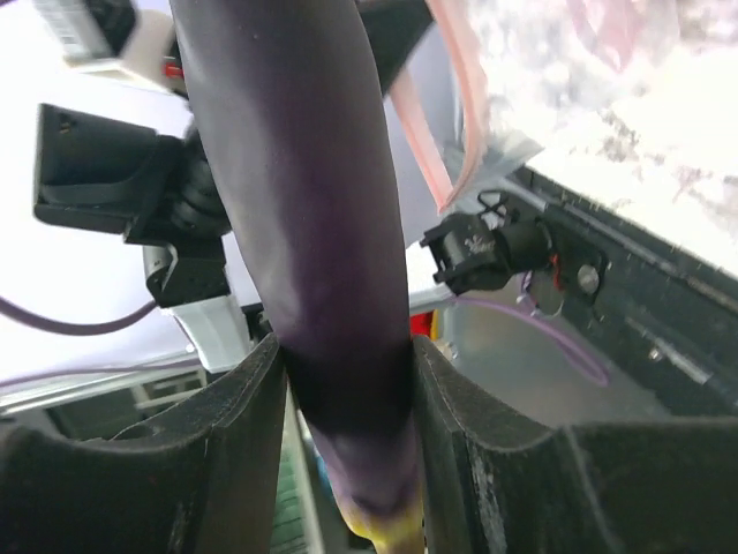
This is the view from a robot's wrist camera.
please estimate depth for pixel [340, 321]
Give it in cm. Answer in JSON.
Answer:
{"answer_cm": 11.5}
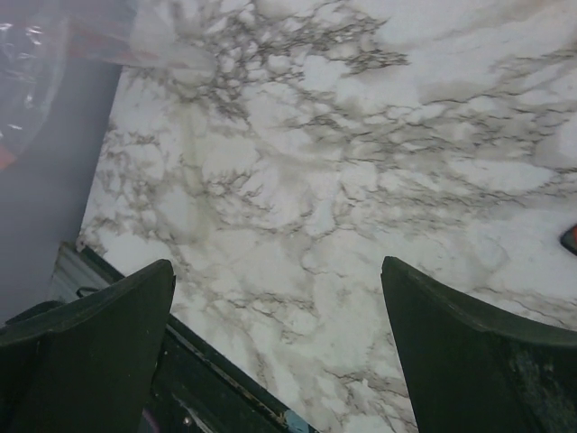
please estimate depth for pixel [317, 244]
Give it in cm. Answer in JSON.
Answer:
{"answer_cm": 37.9}
